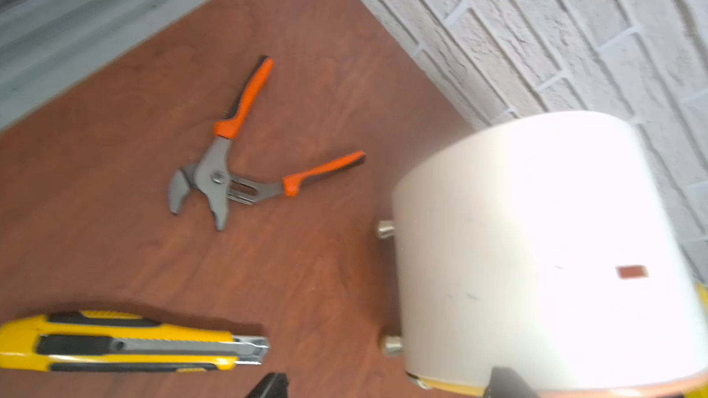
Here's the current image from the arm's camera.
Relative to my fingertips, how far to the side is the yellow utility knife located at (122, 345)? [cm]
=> It comes to 18.7 cm to the left.
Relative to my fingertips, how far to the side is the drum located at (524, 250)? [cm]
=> It comes to 8.6 cm to the right.
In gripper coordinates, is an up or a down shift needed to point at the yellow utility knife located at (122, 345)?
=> Shift down.
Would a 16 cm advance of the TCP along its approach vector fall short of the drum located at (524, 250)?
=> no
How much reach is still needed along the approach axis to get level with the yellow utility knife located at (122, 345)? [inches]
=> 3.2 in ahead.
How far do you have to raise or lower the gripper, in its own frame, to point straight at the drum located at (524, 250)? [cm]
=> Shift 2.1 cm down.
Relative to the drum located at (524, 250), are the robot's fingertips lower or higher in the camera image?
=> In the camera image, the robot's fingertips appear lower than the drum located at (524, 250).
